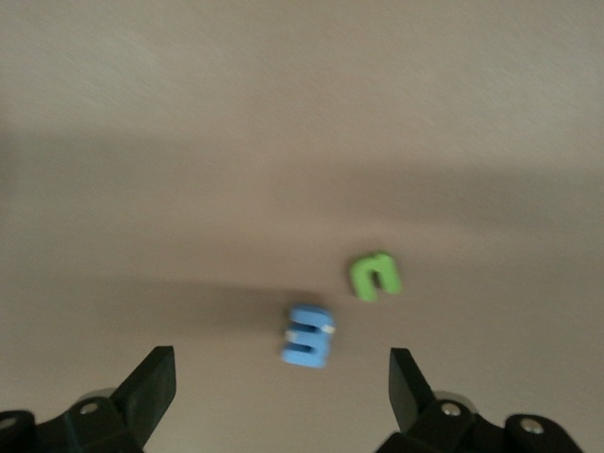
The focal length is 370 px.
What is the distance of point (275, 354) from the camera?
0.22 metres

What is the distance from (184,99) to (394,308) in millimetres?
162

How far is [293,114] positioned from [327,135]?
20mm

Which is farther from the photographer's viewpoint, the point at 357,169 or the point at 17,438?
the point at 357,169

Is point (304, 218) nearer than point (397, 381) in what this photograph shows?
No

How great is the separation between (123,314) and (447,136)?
0.685 feet

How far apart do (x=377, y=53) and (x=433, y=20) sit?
3.0 centimetres

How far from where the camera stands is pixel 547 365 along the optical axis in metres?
0.23

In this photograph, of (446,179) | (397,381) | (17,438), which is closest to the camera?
(17,438)

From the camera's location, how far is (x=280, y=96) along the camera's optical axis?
7.20 inches

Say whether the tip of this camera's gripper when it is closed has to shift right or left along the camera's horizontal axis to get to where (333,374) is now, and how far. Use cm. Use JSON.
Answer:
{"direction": "right", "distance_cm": 2.8}

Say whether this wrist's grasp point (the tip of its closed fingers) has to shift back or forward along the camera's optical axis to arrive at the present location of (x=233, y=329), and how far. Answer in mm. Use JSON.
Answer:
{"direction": "forward", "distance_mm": 55}

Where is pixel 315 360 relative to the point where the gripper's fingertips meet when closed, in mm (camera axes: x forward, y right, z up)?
(52, 17, -15)

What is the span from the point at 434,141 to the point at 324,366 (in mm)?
147

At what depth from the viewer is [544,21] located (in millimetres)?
173

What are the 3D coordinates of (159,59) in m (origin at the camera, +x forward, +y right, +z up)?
(0.178, -0.071, 0.083)

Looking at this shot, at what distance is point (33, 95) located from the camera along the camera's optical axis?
182 millimetres

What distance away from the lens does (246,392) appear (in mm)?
232

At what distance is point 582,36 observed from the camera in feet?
0.57

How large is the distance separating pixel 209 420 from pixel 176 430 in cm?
2.5

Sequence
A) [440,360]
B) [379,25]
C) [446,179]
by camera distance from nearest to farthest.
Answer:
1. [379,25]
2. [446,179]
3. [440,360]

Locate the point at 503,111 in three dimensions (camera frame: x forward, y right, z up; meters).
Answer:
(0.185, 0.101, 0.061)

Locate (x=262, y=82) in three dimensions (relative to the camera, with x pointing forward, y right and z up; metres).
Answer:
(0.181, -0.021, 0.073)

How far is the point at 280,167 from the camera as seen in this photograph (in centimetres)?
19.3

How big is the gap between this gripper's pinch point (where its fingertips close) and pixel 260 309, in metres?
0.06

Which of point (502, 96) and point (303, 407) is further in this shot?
point (303, 407)

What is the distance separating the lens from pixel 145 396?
12.3 cm
